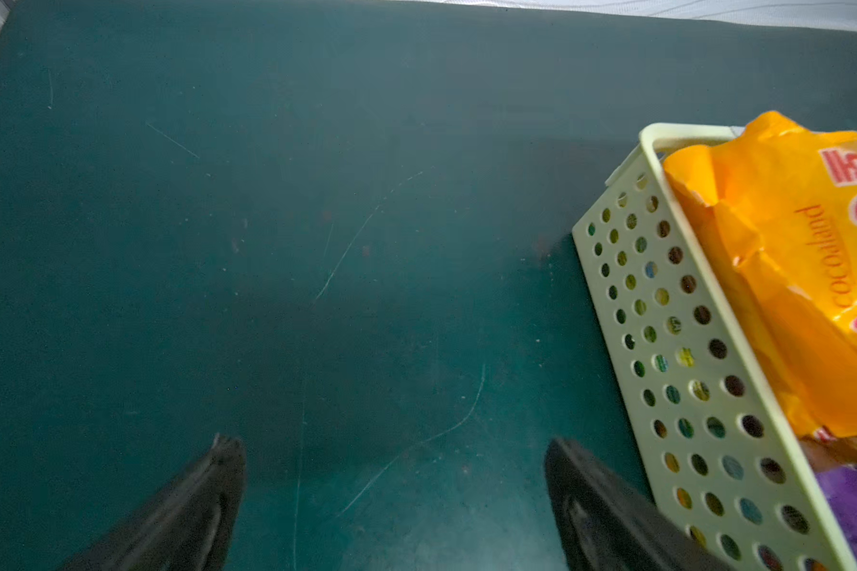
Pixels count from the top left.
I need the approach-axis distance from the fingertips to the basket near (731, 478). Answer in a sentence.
In the gripper's forward direction, the gap from the tips to the basket near (731, 478) measures 23 mm.
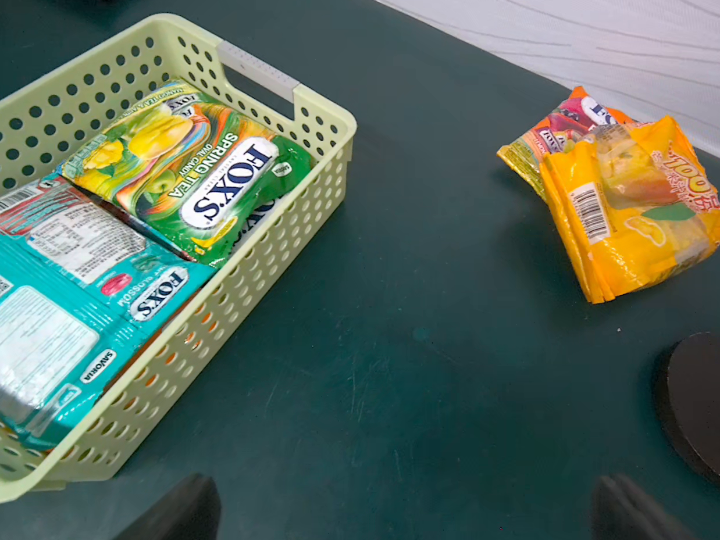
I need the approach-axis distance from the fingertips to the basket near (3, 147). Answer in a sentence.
In the gripper's forward direction, the gap from the tips to the basket near (3, 147) measures 224 mm.
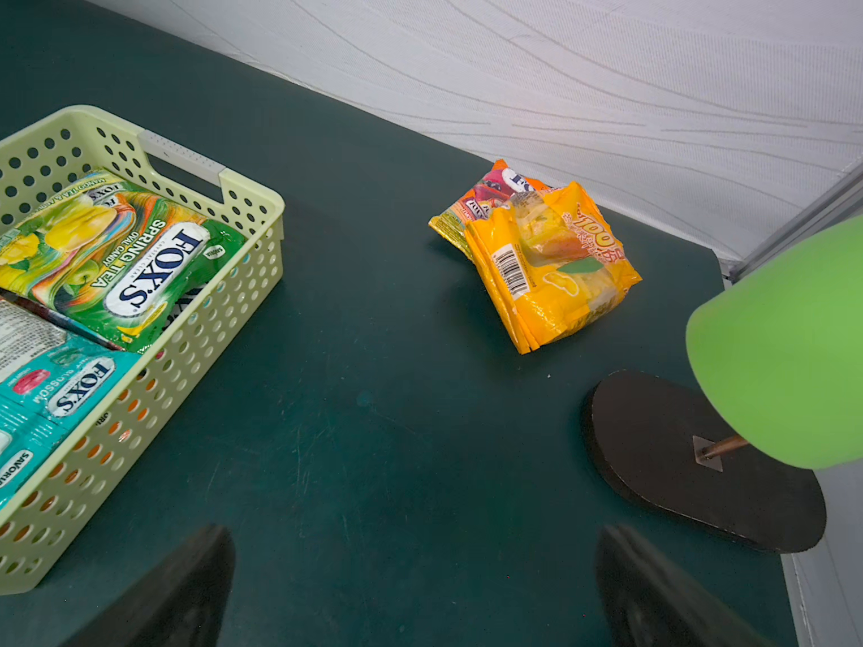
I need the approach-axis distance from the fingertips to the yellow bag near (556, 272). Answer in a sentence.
In the gripper's forward direction, the gap from the tips to the yellow bag near (556, 272) measures 295 mm.
